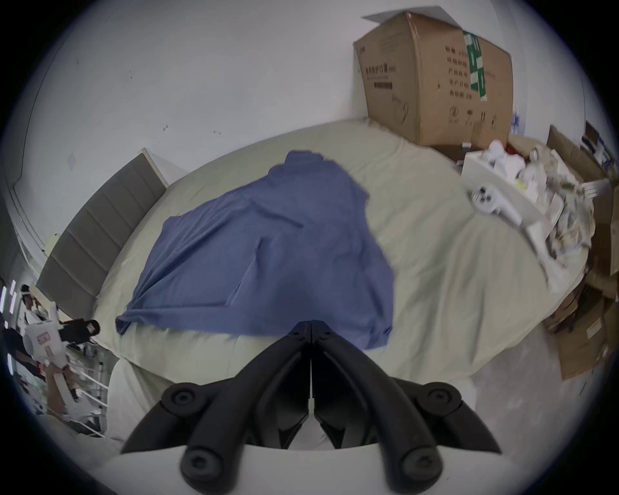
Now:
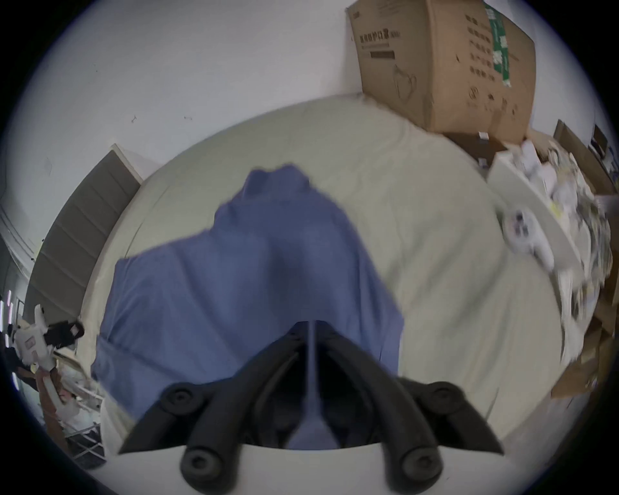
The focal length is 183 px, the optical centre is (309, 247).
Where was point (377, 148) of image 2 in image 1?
[378, 157]
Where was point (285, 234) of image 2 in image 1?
[315, 206]
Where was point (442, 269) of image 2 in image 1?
[423, 221]
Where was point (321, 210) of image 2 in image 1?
[339, 193]
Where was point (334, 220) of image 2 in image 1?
[348, 198]
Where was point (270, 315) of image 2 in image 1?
[308, 251]
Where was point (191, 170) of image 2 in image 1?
[225, 174]
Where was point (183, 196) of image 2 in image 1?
[222, 191]
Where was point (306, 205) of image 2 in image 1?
[329, 191]
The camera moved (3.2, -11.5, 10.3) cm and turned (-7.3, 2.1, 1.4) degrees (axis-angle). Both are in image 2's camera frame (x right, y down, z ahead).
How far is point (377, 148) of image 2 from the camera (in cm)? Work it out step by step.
Match in image 1: (378, 157)
Lens distortion: too large to triangulate
Depth by eye: about 34.2 cm
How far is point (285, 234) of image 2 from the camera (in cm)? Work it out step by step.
Match in image 1: (315, 206)
Lens distortion: small
Corrected for the turn = (315, 206) rotated by (7.3, -2.1, -1.4) degrees = (307, 181)
Shift in y = 181 - 234 = -53 px
Pixels from centre = 181 - 247 = -66 px
Depth = (focal length * move down - pixels from centre * move ahead) / shift = (183 * (-11.5) - (-66) * 10.3) / (-53) = (-2104.5 - (-679.8)) / (-53) = -1424.7 / (-53) = 26.9 cm
